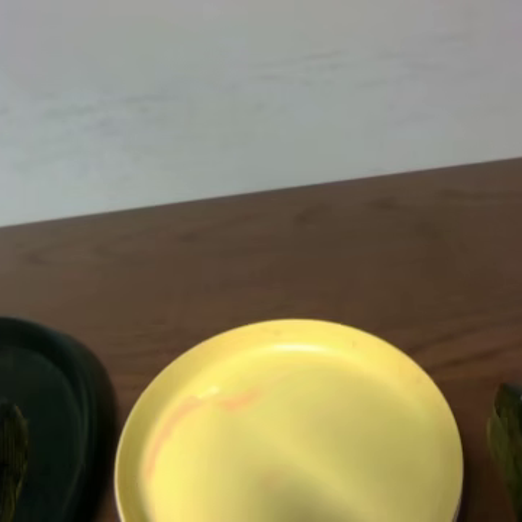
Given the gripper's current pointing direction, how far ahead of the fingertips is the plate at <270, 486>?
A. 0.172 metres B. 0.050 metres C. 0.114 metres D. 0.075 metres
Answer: C
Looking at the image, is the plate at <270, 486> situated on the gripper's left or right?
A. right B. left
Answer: A
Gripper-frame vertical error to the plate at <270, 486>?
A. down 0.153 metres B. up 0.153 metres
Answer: A
